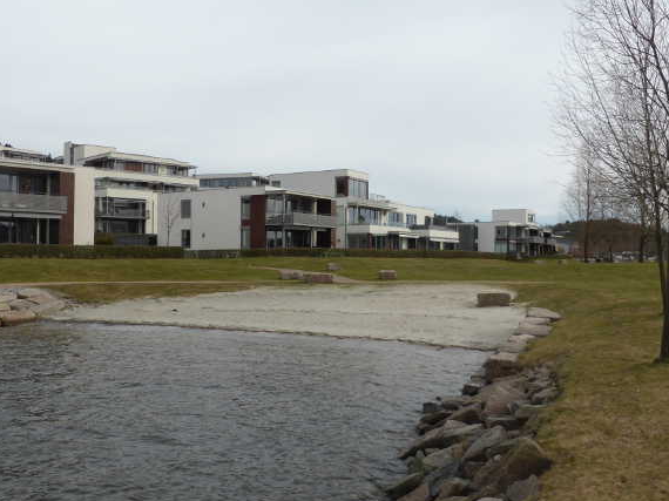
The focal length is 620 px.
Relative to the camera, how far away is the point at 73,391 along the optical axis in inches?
551

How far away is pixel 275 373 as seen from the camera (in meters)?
15.8

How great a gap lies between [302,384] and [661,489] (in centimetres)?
970

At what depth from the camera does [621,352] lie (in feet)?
42.7

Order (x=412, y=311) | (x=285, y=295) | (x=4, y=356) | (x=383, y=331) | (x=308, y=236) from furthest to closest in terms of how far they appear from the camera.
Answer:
1. (x=308, y=236)
2. (x=285, y=295)
3. (x=412, y=311)
4. (x=383, y=331)
5. (x=4, y=356)

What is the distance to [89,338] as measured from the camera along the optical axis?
2204 centimetres

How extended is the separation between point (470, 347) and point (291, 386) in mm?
7765

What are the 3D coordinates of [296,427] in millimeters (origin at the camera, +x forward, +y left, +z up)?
(11274, 671, -3167)

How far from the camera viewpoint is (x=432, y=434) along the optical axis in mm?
10143

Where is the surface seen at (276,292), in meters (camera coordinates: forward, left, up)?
(34.09, 3.12, -2.29)

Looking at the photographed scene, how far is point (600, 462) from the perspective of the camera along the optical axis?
6626 millimetres

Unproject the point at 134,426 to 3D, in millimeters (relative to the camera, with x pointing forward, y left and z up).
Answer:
(11345, 3535, -3121)

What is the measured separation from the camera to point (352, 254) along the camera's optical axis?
210ft

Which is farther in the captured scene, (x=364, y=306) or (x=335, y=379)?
(x=364, y=306)

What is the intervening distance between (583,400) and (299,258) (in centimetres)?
4672

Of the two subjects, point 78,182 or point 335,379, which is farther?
point 78,182

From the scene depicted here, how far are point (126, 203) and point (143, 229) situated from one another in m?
3.91

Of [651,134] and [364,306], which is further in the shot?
[364,306]

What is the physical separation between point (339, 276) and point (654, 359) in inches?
1269

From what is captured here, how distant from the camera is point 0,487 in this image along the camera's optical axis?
28.5 feet

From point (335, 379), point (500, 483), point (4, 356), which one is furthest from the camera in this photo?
point (4, 356)

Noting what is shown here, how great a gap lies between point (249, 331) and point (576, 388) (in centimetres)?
1514

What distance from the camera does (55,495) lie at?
843 cm
